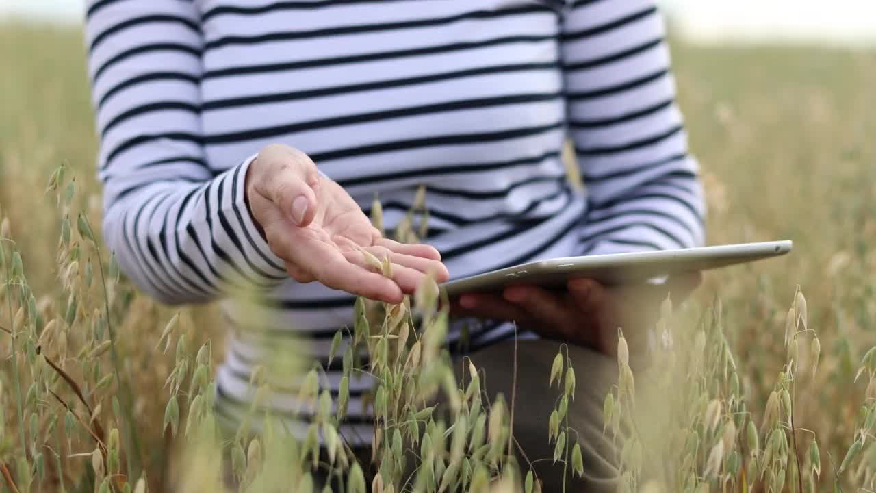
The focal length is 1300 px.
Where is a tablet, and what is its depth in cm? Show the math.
Pixel: (616, 267)
Edge pixels: (441, 285), (790, 248)
Apparent size = √((790 − 441)² + (285 − 248)²) = 351 px
Physical size ≈ 23.0 cm
Depth = focal length × physical size ÷ apparent size = 1300 × 23.0 ÷ 351 = 85.2 cm
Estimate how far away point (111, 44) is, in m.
1.109
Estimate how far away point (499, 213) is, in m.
1.119
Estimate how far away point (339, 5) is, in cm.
111.1
